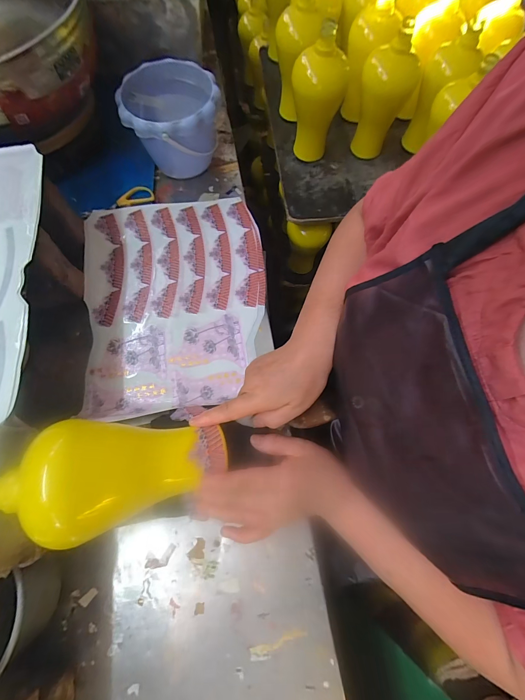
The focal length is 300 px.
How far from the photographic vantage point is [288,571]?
1.171ft

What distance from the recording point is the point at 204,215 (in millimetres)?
539

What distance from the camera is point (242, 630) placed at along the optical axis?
1.105ft

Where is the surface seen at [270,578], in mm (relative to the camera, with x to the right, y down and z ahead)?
(10, 275, 355)

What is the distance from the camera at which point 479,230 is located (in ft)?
0.674

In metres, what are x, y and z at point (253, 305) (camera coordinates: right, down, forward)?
(-0.014, -0.068, 0.475)

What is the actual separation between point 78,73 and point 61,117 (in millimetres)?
62

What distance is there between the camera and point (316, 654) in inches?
12.96

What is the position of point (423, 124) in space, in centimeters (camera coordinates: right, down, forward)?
(33.6, -46.8, 63.5)

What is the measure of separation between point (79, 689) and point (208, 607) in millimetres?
157

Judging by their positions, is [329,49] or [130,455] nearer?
[130,455]

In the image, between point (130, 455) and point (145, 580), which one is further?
point (145, 580)

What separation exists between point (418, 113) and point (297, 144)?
0.256 meters

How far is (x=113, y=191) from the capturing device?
54.5 cm

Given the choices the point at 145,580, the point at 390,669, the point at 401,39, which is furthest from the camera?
the point at 401,39

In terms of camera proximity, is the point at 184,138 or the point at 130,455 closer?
the point at 130,455

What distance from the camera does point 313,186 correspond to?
663 mm

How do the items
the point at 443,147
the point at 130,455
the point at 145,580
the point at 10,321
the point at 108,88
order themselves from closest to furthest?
the point at 443,147, the point at 130,455, the point at 10,321, the point at 145,580, the point at 108,88

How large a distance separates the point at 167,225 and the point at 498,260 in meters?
0.486

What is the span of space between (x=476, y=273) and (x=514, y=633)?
29.1 cm

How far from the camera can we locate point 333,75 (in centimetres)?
55.0

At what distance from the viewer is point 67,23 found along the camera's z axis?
0.390 meters

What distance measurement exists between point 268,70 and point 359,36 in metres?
0.268
